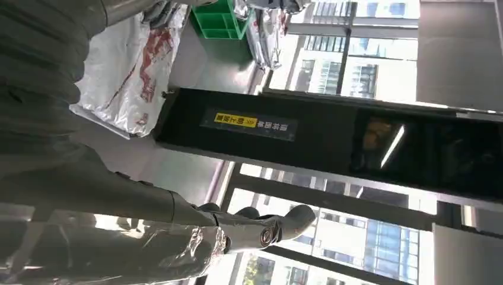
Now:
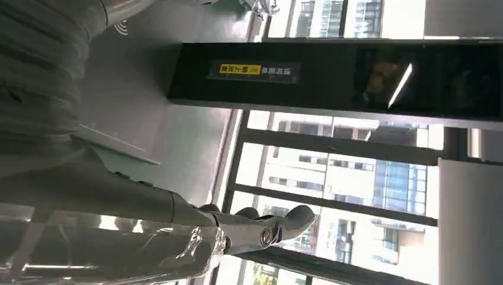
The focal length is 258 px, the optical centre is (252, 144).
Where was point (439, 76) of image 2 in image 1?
[439, 149]
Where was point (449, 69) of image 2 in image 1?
[449, 142]
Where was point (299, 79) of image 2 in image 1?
[296, 137]
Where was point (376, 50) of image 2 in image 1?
[375, 116]
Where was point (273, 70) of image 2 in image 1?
[269, 124]
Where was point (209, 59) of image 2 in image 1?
[205, 106]
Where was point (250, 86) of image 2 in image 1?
[244, 138]
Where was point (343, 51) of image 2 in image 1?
[343, 114]
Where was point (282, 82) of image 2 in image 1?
[278, 138]
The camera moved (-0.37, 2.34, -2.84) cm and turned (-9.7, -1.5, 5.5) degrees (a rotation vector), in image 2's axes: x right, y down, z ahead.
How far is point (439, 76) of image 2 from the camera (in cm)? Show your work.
In image 1: (439, 149)
Lens distortion: small
Without the rotation = (439, 149) rotated by (9.7, 1.5, -5.5) degrees = (450, 86)
Shift in x = 450 - 439 = 11 px
Pixels from centre = 450 - 252 = 198 px
Depth = (focal length * move right - pixels from centre * move ahead) / shift = (258 * (-0.37) - 198 * (-2.84)) / 11 = (-95.46 - (-562.32)) / 11 = 466.86 / 11 = 42.4 cm
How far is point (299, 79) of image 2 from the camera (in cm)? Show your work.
In image 1: (296, 137)
Lens distortion: small
Without the rotation = (296, 137) rotated by (9.7, 1.5, -5.5) degrees = (301, 88)
Shift in y = 88 - 79 = 9 px, too small to triangulate
Depth by eye: about 50.5 cm
